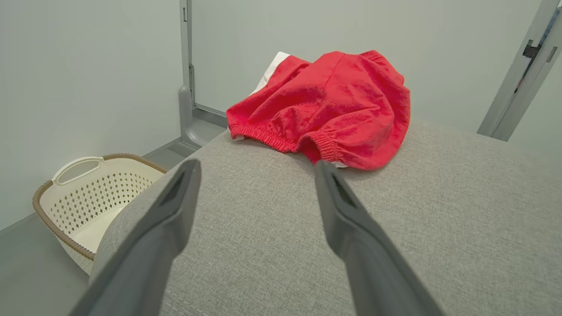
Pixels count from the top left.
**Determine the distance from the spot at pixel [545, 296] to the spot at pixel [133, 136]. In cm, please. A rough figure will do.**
About 80 cm, straight-line.

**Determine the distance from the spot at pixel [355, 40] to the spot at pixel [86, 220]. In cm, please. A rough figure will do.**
About 85 cm, straight-line.

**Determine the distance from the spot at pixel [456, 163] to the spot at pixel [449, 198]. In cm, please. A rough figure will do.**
About 9 cm, straight-line.

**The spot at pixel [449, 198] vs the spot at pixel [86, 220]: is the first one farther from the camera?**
nope

